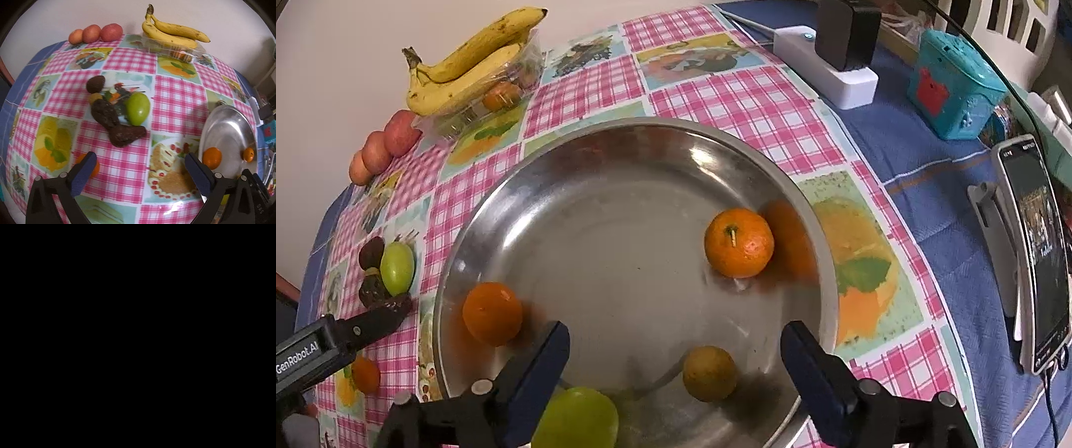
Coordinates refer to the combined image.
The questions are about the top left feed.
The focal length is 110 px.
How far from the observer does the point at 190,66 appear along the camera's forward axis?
0.819 ft

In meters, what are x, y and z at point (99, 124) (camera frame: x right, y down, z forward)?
(-0.068, 0.006, 0.172)

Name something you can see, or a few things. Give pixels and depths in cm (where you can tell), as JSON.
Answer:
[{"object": "orange", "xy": [96, 169]}, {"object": "green fruit", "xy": [138, 108], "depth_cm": 15.4}, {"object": "clear plastic box", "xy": [172, 50]}, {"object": "plate", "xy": [229, 124], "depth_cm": 18.9}, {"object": "small yellow fruit", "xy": [94, 97], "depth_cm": 16.8}]

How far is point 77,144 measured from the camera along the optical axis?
155mm

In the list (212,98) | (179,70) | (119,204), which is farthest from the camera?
(179,70)

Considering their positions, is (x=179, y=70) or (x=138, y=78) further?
(x=179, y=70)

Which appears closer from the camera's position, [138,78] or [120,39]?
[138,78]

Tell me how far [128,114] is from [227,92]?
293 mm

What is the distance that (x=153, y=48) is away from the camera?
23.7cm

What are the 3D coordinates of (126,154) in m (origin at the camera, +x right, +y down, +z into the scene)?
(-0.020, 0.051, 0.158)

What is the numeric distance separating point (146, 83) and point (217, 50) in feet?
1.313

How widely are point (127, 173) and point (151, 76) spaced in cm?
19.2

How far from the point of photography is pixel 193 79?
0.222 meters

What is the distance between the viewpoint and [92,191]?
12.8 cm

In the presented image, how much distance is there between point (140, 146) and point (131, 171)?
0.042 metres

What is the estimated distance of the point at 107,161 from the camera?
15.1cm

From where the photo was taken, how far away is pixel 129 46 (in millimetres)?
274

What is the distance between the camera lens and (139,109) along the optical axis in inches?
6.05
